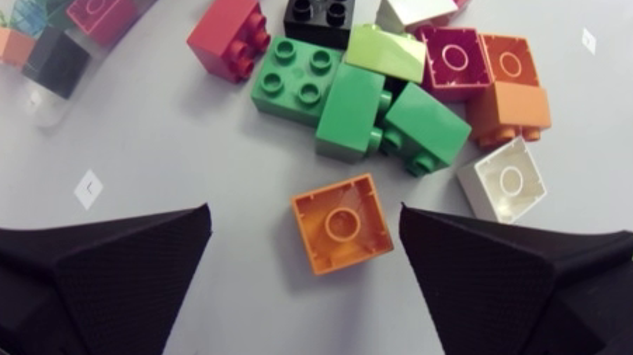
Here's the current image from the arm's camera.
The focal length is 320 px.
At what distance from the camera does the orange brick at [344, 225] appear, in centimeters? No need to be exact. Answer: 12
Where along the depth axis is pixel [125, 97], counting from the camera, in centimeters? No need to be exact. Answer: 15
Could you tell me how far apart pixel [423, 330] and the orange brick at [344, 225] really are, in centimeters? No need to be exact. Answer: 7
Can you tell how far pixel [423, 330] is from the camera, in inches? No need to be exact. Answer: 5
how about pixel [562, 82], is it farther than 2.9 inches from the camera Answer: yes
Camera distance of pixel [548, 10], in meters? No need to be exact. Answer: 0.16
